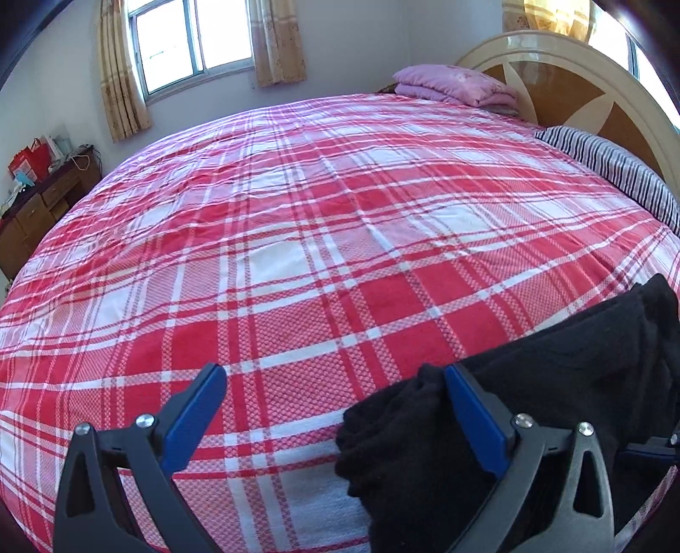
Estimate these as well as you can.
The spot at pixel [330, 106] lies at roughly 76.9 cm from the camera.
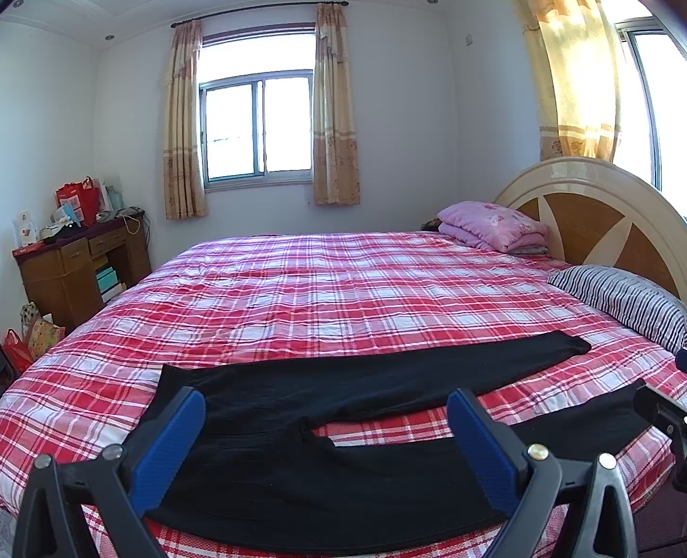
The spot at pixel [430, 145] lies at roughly 230.9 cm from the camera.
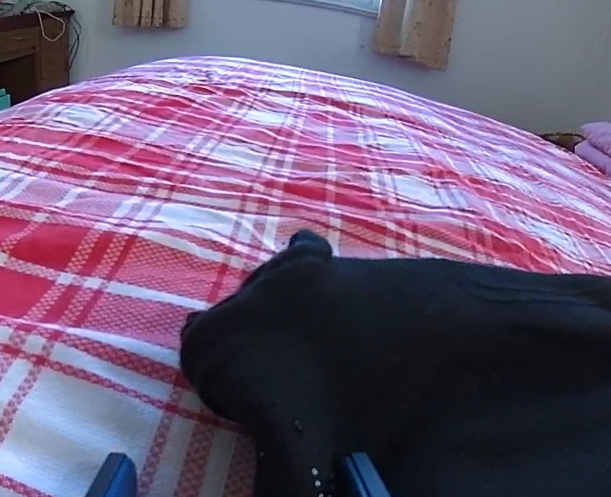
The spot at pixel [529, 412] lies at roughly 13.4 cm from the camera.
